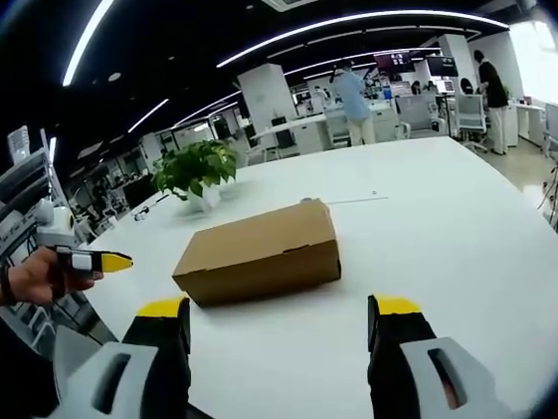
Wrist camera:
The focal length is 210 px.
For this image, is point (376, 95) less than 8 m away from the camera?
Yes
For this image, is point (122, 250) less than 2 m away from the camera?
Yes
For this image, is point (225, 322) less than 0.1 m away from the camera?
No
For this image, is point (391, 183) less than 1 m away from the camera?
Yes
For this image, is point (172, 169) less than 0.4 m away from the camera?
No
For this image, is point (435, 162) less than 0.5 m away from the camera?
No
